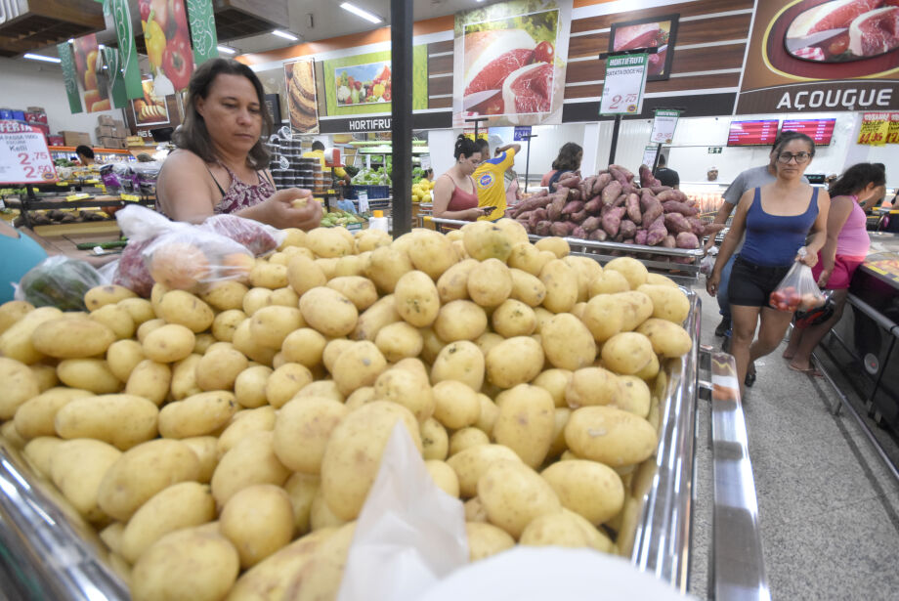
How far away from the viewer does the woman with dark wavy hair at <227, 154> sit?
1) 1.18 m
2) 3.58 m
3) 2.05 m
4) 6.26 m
3) 2.05 m
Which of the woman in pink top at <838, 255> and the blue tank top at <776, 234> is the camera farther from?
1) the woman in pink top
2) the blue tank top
1) the woman in pink top
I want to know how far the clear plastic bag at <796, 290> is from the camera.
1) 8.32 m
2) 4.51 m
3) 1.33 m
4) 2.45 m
4) 2.45 m
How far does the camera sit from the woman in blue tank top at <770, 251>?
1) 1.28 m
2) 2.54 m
2) 2.54 m
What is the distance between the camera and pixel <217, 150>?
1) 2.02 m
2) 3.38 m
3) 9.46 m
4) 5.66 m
1) 2.02 m
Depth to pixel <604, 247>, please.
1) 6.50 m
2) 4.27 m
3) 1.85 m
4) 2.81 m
4) 2.81 m
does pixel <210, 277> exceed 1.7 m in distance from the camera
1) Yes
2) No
2) No
